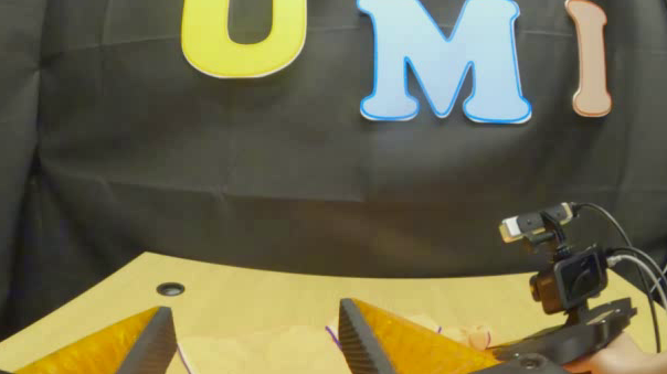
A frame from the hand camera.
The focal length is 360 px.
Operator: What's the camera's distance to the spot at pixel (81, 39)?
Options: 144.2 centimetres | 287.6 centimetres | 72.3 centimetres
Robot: 72.3 centimetres
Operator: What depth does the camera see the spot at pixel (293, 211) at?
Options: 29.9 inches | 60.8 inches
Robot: 29.9 inches
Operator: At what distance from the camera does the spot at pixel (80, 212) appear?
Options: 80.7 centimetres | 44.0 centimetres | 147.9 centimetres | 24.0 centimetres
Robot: 80.7 centimetres
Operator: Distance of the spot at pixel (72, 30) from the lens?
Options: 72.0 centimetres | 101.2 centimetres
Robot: 72.0 centimetres
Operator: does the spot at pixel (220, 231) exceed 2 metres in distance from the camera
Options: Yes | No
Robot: No
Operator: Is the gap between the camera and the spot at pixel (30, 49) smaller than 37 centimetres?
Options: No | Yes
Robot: No
